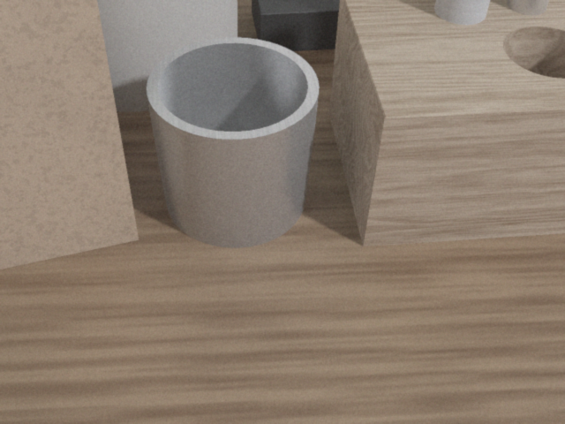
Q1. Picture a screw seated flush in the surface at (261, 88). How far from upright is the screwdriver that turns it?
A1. 88 deg.

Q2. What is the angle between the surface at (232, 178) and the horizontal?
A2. 88 deg.

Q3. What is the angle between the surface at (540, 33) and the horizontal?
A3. 90 deg.

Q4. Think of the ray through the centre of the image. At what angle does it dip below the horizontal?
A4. 46 deg.

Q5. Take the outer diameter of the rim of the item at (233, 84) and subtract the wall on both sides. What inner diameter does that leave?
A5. 6.3 cm.

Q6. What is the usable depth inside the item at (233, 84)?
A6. 6.3 cm.

